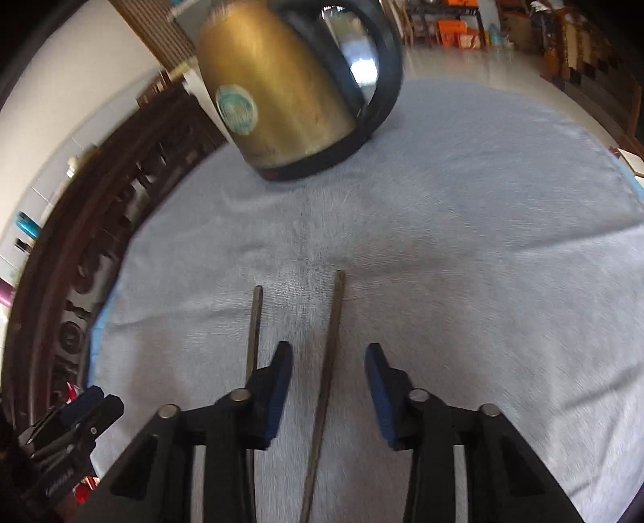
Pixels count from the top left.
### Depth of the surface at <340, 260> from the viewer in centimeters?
17.7 cm

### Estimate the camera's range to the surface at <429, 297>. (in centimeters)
14.2 cm

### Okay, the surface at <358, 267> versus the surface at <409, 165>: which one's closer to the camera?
the surface at <358, 267>

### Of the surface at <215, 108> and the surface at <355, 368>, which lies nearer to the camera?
the surface at <355, 368>

